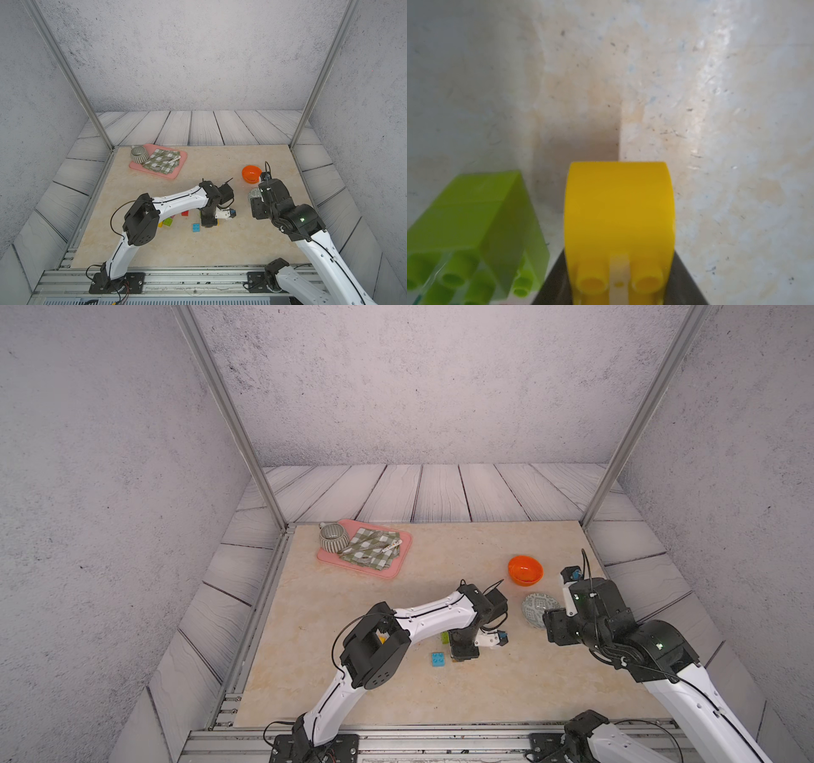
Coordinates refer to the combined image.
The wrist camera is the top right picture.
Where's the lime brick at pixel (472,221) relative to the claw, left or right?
Left.
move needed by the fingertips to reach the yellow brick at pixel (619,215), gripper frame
Right 0.2 centimetres, up 3.4 centimetres, back 1.4 centimetres.
